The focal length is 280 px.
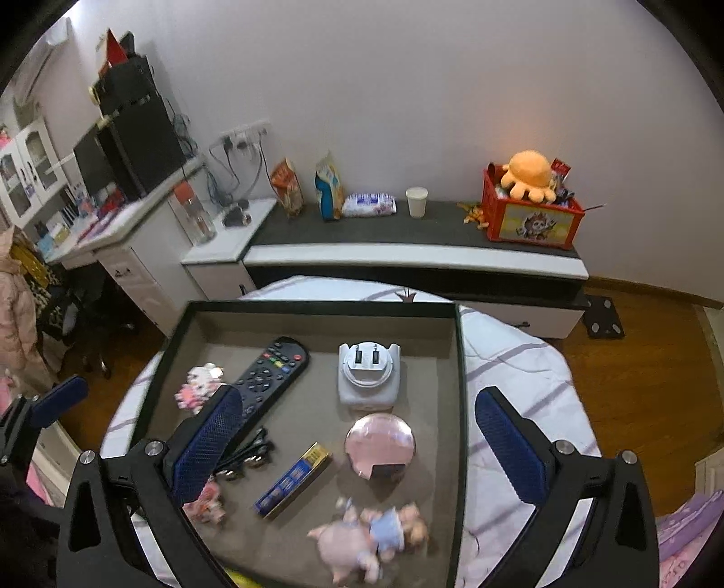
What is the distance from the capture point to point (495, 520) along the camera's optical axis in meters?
0.15

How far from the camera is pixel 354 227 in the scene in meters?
0.94

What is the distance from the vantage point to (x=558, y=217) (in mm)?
679

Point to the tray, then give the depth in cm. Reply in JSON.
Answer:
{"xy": [458, 362], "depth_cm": 20.7}

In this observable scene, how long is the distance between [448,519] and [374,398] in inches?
4.62

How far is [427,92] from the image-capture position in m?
0.68

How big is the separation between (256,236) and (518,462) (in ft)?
3.57

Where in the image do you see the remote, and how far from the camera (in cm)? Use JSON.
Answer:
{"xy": [272, 373], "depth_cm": 25.1}

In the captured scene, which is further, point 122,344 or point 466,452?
point 122,344

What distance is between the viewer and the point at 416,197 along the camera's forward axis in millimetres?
876

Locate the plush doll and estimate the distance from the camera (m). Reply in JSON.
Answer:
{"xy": [371, 536], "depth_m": 0.142}

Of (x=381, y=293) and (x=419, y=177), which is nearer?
(x=381, y=293)

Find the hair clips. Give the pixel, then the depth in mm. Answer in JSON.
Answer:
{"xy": [247, 452], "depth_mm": 207}

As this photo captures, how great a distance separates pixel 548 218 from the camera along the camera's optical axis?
695 mm

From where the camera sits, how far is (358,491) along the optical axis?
0.621ft

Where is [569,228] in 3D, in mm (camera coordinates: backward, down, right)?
(-691, -270, 701)

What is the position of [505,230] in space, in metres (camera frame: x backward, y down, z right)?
(-0.784, -0.256, 0.480)

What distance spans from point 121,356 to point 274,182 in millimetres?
1446

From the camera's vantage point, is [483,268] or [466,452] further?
[483,268]

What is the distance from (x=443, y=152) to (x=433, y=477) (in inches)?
38.75

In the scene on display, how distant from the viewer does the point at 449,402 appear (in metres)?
0.22
